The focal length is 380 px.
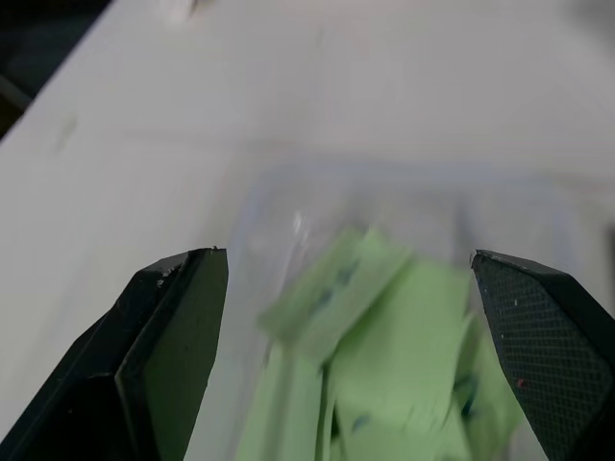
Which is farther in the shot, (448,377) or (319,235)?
(319,235)

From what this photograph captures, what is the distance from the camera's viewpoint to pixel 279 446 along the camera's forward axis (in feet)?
0.572

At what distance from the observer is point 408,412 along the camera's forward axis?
0.166 m

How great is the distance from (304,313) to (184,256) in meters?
0.125

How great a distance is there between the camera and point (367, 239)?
0.715 ft

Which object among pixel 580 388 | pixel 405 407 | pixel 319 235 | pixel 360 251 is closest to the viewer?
pixel 580 388

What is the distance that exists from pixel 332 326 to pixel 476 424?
2.98 inches

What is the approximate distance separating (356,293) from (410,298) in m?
0.028

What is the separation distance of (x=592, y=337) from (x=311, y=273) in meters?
0.160

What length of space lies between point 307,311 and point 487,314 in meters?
0.114

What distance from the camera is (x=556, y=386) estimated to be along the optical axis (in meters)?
0.067

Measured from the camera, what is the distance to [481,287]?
99mm

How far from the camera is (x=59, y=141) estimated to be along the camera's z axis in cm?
34.6

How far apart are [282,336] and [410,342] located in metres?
0.065

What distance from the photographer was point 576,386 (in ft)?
0.203

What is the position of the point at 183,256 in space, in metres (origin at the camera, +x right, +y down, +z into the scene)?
(-0.027, 0.006, 0.083)

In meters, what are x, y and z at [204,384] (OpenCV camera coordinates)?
(-0.023, 0.033, 0.082)

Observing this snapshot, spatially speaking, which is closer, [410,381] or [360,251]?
[410,381]

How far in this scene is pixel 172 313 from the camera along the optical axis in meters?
0.065

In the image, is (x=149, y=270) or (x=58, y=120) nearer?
(x=149, y=270)

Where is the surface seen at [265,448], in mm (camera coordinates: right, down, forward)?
(-20, 102, 177)

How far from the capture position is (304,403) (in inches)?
7.05

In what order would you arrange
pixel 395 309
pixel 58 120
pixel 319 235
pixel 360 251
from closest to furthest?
1. pixel 395 309
2. pixel 360 251
3. pixel 319 235
4. pixel 58 120
